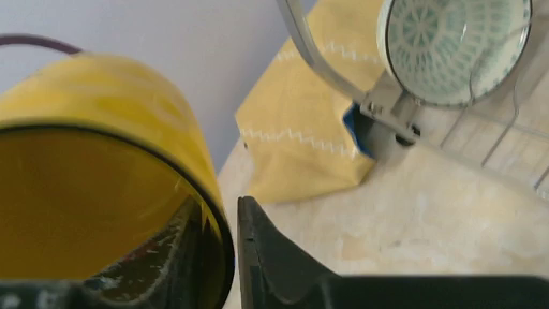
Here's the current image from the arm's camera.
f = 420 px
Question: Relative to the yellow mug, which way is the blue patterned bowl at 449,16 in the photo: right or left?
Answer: right

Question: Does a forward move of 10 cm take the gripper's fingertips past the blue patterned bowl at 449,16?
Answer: nope

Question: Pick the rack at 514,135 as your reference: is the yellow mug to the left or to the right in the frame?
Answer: left

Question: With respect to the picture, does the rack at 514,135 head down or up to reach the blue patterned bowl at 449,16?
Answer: up

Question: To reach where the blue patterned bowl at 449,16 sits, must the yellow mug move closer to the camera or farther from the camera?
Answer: farther

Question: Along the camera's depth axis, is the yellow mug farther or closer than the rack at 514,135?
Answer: closer

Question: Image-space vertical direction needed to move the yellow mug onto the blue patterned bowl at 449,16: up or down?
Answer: up

